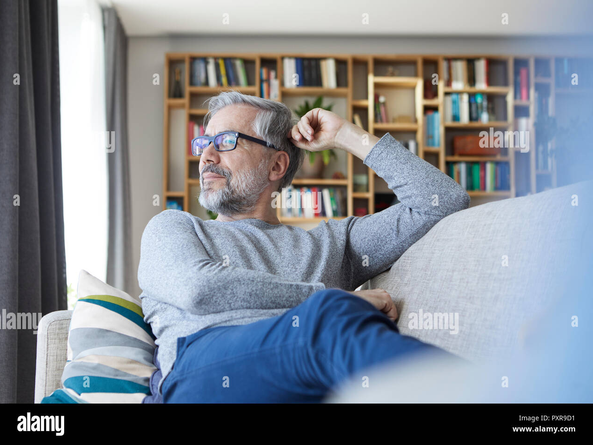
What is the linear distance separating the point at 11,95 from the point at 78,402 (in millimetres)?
1506

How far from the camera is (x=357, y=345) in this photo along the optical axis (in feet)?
2.42

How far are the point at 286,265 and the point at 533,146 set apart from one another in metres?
3.92

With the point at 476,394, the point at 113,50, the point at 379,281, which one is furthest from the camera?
the point at 113,50

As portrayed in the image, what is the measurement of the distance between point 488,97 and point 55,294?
4.00m

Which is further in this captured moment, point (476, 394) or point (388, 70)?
point (388, 70)

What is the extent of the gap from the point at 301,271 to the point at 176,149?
12.1 ft

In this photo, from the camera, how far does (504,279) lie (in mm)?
962

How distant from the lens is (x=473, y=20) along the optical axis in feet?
14.1

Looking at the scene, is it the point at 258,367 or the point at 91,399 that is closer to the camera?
the point at 258,367

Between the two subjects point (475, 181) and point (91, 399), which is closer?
point (91, 399)

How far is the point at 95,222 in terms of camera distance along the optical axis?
3.73 meters

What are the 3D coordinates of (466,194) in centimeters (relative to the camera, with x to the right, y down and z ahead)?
(46, -8, 137)

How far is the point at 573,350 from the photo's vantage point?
78 centimetres

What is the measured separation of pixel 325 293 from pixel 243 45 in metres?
4.23

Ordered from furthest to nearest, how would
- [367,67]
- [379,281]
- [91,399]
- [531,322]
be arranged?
[367,67], [379,281], [91,399], [531,322]

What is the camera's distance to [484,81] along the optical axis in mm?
4555

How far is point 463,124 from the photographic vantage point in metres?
4.48

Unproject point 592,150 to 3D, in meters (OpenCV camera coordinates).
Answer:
(0.26, -0.06, 0.44)

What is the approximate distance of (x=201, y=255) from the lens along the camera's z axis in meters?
1.12

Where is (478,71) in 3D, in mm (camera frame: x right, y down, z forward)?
(1653, -1364, 4575)

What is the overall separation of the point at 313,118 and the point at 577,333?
1023 millimetres

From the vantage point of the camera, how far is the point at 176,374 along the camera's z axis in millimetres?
1008
